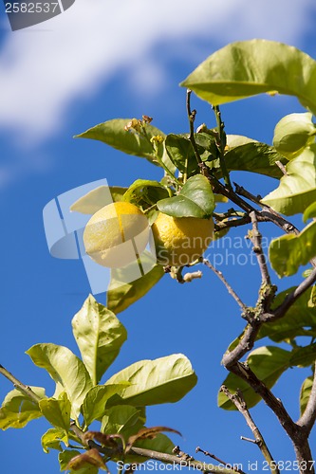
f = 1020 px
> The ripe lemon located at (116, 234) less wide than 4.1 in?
yes
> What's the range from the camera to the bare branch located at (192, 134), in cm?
Around 100.4 cm.
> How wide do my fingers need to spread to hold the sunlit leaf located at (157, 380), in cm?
Close to 4.2 cm.
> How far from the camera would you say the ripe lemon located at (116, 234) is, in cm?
About 101.1 cm.
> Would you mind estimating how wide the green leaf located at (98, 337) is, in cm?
roughly 5.2 cm
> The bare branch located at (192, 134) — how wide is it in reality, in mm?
Approximately 5 mm.
